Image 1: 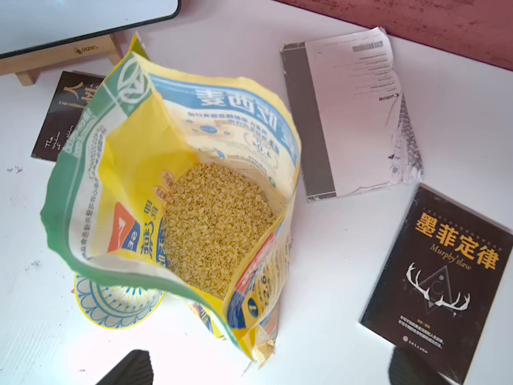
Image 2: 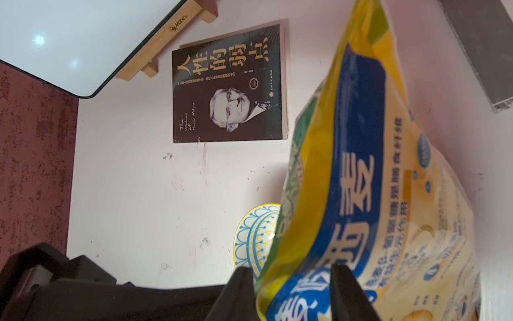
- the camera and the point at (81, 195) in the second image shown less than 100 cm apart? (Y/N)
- Y
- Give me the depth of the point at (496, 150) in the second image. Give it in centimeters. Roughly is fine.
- 24 cm
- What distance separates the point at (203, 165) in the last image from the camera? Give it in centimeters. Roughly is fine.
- 46 cm
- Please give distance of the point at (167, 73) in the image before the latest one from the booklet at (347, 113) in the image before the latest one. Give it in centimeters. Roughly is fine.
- 33 cm
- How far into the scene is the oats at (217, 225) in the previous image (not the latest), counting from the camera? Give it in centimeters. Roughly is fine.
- 34 cm
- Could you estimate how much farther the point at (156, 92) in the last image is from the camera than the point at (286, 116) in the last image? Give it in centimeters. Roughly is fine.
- 15 cm
